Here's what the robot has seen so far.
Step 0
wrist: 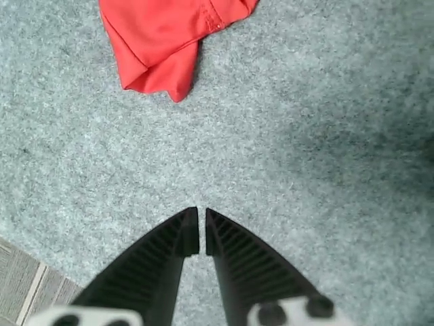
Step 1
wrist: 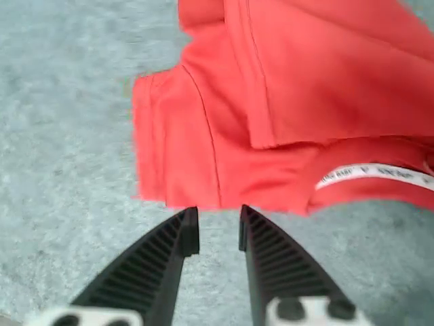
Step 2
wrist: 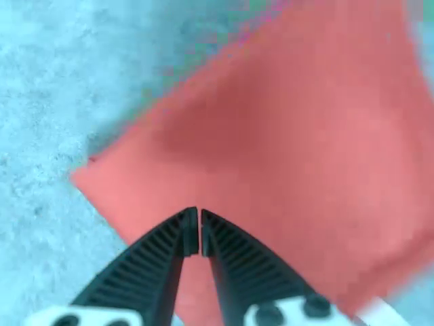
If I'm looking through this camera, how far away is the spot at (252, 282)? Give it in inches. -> About 3.4 inches from the camera.
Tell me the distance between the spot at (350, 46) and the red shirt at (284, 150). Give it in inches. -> Around 2.5 inches.
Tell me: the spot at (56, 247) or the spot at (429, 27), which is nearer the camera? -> Looks like the spot at (429, 27).
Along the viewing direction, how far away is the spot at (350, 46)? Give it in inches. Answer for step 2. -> The camera is 6.3 inches from the spot at (350, 46).
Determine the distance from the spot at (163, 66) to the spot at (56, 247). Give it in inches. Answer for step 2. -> Roughly 5.0 inches.
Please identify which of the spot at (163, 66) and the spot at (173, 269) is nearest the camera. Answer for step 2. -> The spot at (173, 269) is nearer the lens.
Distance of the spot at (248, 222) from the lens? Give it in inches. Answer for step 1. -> Somewhere near 4.7 inches.
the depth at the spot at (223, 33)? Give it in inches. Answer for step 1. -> Close to 9.7 inches.
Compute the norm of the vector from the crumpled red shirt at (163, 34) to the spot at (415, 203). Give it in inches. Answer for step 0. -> Around 7.3 inches, point to point.
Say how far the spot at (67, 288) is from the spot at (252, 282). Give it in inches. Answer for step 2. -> Looks like 6.0 inches.
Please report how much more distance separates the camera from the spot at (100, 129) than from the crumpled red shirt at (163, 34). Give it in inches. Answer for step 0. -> The gap is 1.5 inches.
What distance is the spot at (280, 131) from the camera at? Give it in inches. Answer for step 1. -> Approximately 9.2 inches.
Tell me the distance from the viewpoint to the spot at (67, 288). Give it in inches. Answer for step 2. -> Close to 7.6 inches.
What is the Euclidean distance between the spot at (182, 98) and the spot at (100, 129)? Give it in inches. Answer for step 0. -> Approximately 2.6 inches.
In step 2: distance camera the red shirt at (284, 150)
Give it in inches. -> The camera is 6.7 inches from the red shirt at (284, 150).
